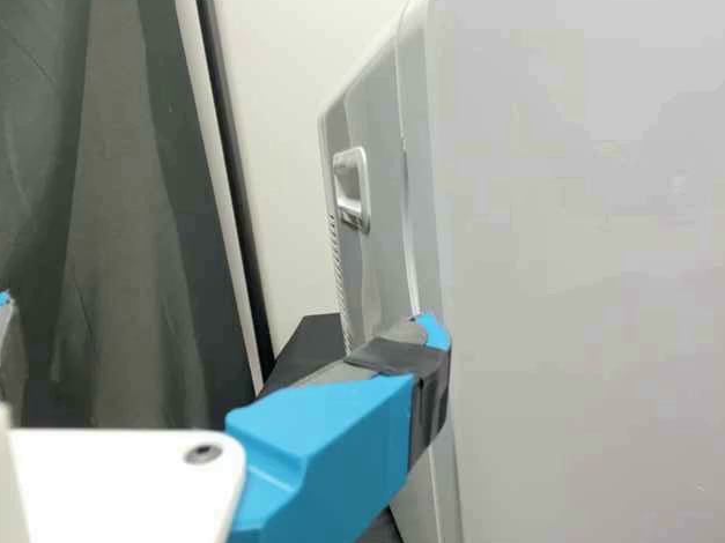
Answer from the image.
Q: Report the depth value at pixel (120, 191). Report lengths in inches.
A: Roughly 41.3 in.
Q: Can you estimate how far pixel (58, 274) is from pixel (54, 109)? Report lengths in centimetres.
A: Roughly 30.1 cm.
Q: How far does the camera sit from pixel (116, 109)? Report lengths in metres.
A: Roughly 1.038 m.
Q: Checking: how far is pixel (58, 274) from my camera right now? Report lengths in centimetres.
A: Roughly 96.8 cm.
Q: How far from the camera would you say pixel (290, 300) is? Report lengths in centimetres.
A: Roughly 135.1 cm.
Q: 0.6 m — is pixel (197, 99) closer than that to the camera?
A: No.
